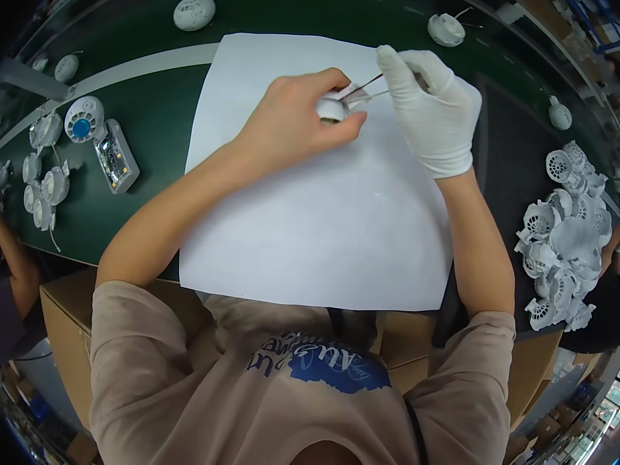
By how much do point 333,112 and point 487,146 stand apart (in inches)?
9.29

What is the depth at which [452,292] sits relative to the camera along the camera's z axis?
28.9 centimetres

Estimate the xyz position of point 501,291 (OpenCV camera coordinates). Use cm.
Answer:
(23.0, 7.1, 21.4)

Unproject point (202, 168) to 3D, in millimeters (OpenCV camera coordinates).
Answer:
(-99, -59, 199)

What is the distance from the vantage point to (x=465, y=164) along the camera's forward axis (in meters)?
0.18

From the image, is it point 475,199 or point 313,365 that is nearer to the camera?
point 475,199

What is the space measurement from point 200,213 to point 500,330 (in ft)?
1.15

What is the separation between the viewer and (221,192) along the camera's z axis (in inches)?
7.96

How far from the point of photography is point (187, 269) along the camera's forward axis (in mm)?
275

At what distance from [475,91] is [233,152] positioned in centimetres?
21.2

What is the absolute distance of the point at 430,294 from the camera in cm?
29.9

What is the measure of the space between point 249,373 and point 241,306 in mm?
232

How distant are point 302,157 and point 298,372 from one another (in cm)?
21.1

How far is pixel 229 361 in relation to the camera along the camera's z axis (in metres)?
0.25

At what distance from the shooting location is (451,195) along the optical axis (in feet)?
0.67

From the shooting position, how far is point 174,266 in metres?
0.29

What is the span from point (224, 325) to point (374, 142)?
43.0 centimetres

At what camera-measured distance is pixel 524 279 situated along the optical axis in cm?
29.3

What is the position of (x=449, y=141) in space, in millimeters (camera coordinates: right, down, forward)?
(113, -76, 161)

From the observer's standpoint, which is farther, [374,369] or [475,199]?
[374,369]
